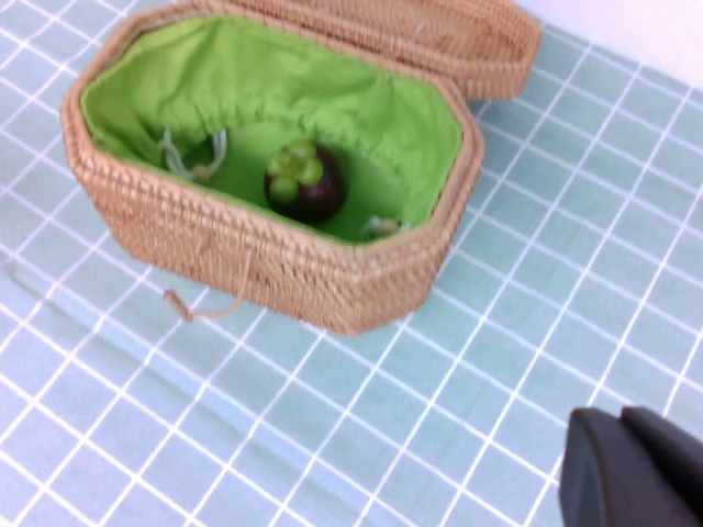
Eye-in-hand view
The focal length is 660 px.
* **the spot at pixel <180, 282> depth estimate:** 47.3 centimeters.
* **lens-to-spot at pixel <104, 249> distance:** 48.0 centimeters.
* **the spot at pixel <19, 256> distance to camera:** 48.3 centimeters.
